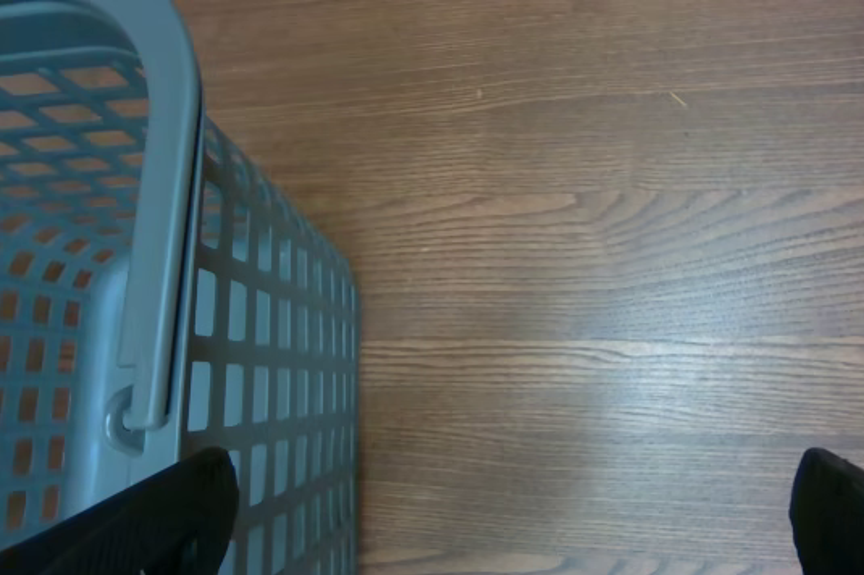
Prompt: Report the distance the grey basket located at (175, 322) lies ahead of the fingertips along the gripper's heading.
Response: 0.069 meters

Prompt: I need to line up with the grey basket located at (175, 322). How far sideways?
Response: left: 0.101 meters

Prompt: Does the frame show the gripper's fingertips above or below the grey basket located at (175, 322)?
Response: below

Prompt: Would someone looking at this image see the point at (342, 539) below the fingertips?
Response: yes

